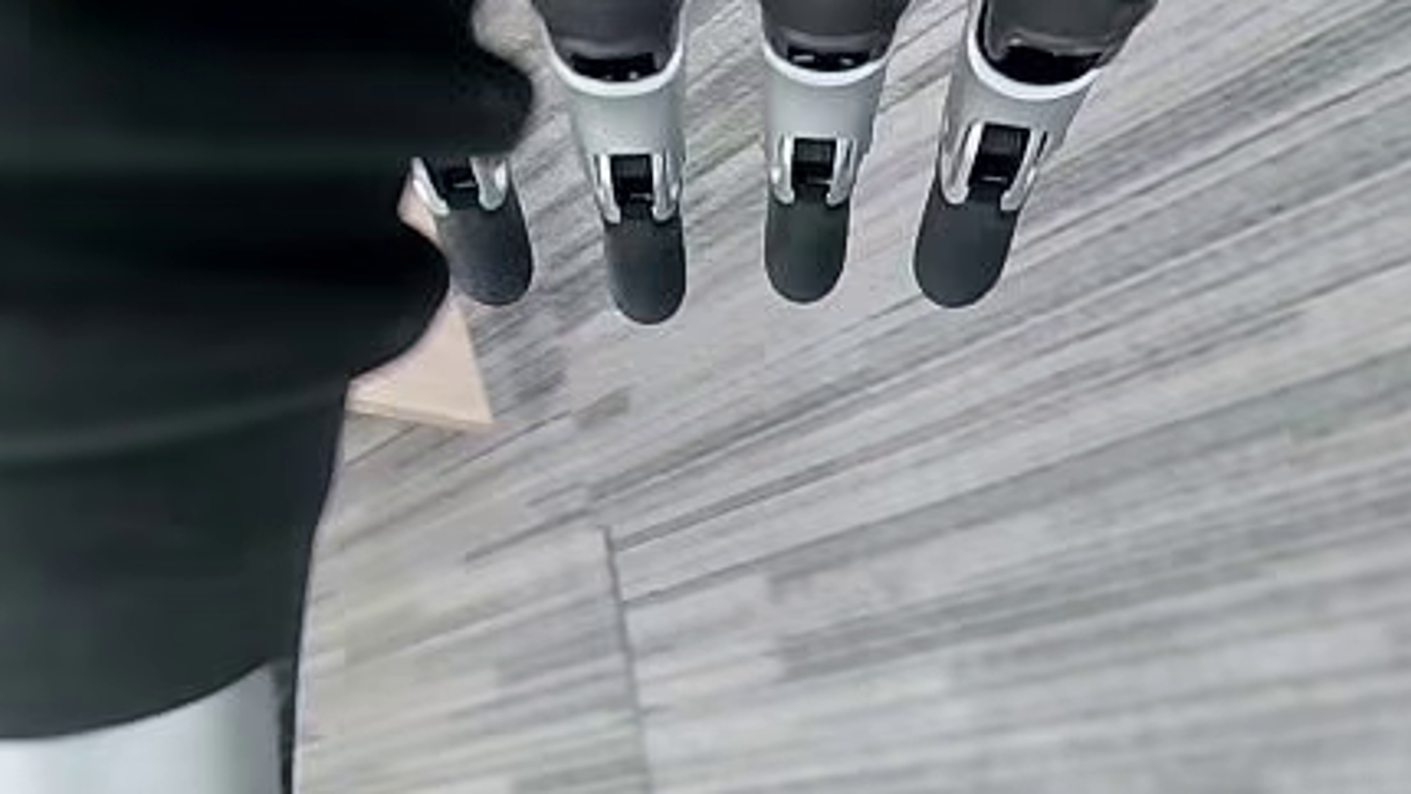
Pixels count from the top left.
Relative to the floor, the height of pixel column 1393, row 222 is 0.0 cm.
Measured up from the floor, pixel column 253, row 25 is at 63.5 cm.
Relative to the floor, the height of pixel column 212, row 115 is 63.6 cm.
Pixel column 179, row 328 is 63.4 cm above the floor.
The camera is 66.3 cm above the floor.
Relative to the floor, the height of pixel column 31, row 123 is 64.3 cm.
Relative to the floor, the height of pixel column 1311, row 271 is 0.0 cm.
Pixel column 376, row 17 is 62.8 cm above the floor.
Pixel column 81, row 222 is 64.0 cm above the floor.
